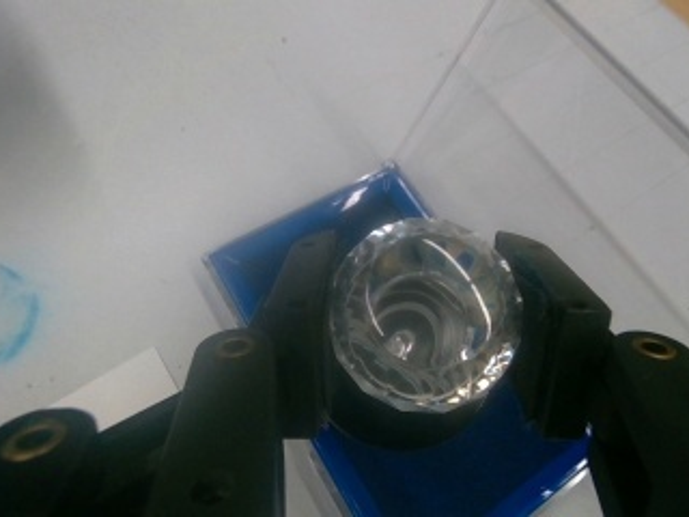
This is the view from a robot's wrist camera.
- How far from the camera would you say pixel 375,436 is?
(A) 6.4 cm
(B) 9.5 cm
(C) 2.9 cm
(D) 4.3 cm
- B
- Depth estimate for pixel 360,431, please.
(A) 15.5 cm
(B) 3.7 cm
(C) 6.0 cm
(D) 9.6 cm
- D
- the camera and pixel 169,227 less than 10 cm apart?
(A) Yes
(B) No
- B
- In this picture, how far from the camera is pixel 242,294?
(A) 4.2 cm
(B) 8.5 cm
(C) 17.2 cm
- C
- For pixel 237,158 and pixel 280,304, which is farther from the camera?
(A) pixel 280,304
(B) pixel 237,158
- B
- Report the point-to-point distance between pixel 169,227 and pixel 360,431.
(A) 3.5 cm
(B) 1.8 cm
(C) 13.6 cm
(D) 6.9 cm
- C
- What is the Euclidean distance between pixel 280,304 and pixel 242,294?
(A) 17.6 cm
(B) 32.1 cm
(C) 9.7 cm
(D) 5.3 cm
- C
